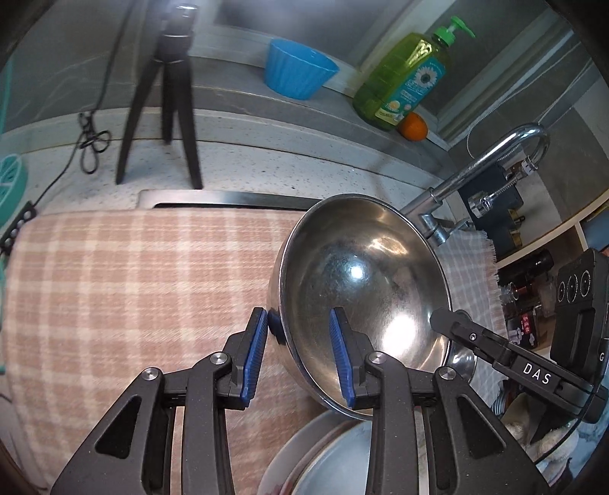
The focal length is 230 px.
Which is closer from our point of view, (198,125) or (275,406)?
(275,406)

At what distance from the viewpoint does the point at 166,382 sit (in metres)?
0.066

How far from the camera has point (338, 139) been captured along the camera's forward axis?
0.362 meters

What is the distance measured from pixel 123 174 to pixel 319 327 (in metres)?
0.270

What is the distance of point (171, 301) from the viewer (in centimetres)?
17.0

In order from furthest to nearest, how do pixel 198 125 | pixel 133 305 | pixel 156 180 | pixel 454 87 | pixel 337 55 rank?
pixel 454 87 → pixel 337 55 → pixel 198 125 → pixel 156 180 → pixel 133 305

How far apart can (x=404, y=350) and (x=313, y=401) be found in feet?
0.316

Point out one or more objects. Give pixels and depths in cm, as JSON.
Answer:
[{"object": "round steel bowl", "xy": [361, 297], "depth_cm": 17.4}, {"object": "pink checked cloth", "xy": [133, 285], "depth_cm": 15.8}]

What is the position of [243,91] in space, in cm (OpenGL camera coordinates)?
(-7.7, 21.6, -25.3)

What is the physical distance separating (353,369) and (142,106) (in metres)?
0.254

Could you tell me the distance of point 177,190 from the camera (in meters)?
0.244

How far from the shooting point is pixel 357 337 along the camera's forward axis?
9.3 cm

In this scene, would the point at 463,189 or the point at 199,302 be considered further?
the point at 463,189

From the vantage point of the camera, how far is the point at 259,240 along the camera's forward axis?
0.234 m

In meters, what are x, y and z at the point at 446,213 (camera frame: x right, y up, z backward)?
(0.417, 0.112, -0.565)

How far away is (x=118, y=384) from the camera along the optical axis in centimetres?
11.9

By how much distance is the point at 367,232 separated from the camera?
0.176 m

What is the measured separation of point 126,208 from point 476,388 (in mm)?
648
